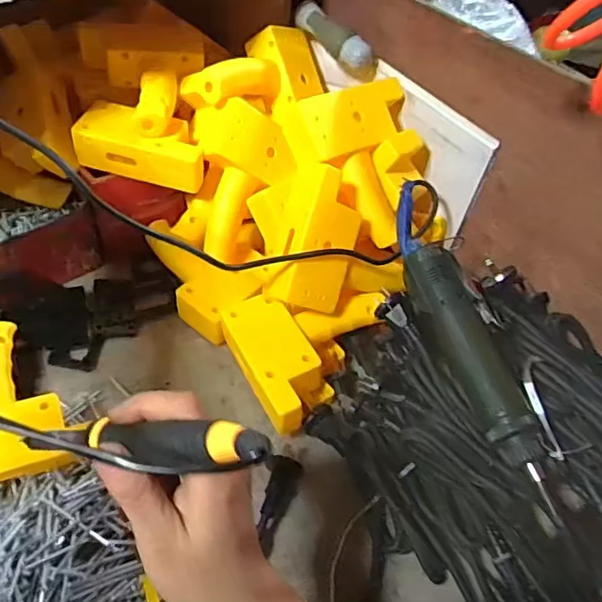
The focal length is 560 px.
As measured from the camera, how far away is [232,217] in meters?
0.57

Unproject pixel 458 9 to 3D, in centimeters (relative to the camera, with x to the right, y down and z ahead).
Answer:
(18.9, -34.9, 67.5)

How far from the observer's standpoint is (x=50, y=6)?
0.66m

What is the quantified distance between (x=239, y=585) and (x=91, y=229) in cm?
44.4

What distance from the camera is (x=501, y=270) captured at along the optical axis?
53.3 cm

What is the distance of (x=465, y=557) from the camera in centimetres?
45.0

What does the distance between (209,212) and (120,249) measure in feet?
0.44

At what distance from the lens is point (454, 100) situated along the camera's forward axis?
54.1 cm

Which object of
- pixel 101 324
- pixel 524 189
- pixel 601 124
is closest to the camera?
pixel 601 124

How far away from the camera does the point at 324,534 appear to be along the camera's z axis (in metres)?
0.47

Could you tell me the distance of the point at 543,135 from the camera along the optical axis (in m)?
0.48

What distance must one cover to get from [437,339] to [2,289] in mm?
427

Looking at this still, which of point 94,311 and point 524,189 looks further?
point 94,311

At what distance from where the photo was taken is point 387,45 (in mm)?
563

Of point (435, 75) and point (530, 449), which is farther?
point (435, 75)

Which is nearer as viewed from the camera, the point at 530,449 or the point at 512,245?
the point at 530,449

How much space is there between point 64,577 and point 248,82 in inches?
18.14

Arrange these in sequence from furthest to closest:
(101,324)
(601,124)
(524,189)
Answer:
(101,324) → (524,189) → (601,124)

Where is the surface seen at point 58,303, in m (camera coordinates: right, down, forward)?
(-0.253, 0.002, 0.587)

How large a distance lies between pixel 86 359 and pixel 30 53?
330 millimetres

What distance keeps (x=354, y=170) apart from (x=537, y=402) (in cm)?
26.6

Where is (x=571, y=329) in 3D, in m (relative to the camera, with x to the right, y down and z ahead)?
(0.255, 0.027, 0.529)

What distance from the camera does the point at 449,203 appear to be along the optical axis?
23.44 inches
